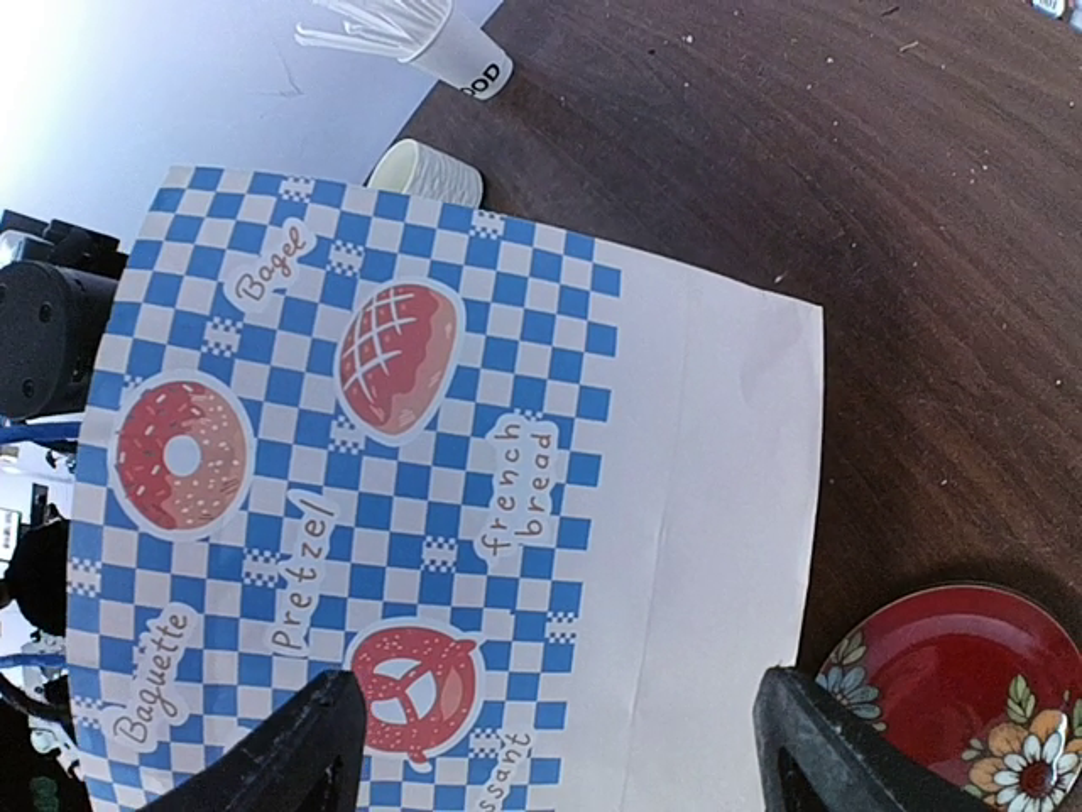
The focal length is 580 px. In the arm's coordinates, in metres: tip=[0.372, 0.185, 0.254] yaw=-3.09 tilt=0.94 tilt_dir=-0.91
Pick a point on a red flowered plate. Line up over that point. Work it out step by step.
Red flowered plate: pixel (964, 675)
Where the gripper would land: (837, 604)
Offset right in the picture: about 0.070 m
Offset up in the picture: about -0.045 m
Picture right, in the arm's axes = (cos(yaw), sin(yaw)) = (cos(-3.09), sin(-3.09)) = (-0.999, -0.052)
Picture up, in the arm's axes = (-sin(yaw), cos(yaw)) = (0.052, -0.999)
Move = offset right * picture right + offset up * picture up = 0.070 * (-0.999, -0.052) + (-0.045) * (0.052, -0.999) = (-0.072, 0.041) m
Goal = tip + move = (0.372, 0.185) + (-0.072, 0.041) = (0.300, 0.226) m
Distance to move = sqrt((-0.072)^2 + 0.041^2) = 0.083 m
Already lined up (within 0.02 m)? 0.083 >= 0.02, so no
